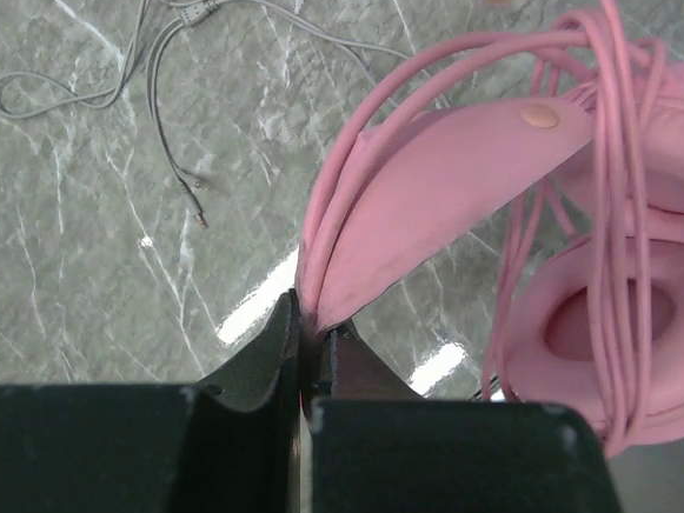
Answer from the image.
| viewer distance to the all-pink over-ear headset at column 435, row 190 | 0.124 m |
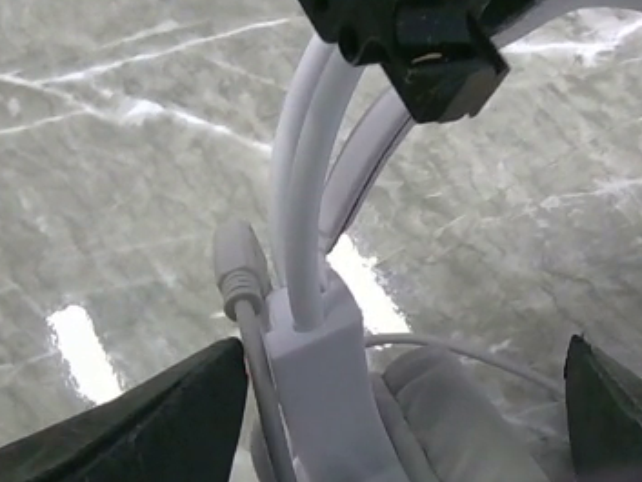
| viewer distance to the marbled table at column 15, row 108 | 0.330 m |
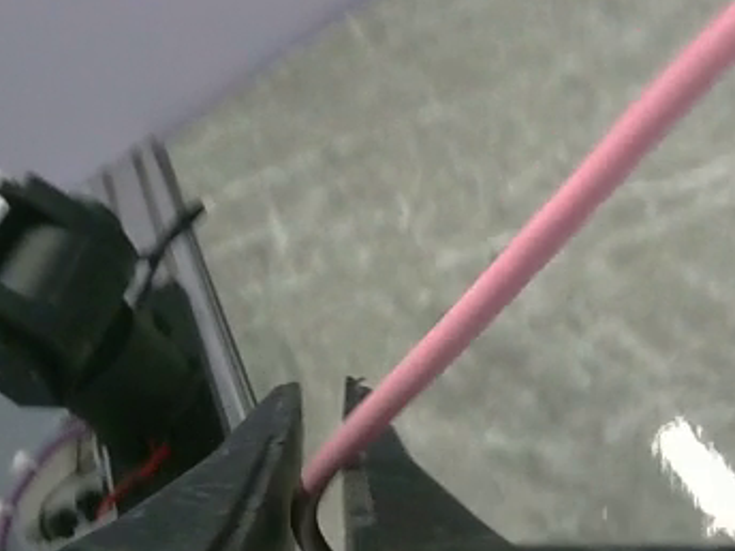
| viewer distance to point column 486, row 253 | 0.440 m |
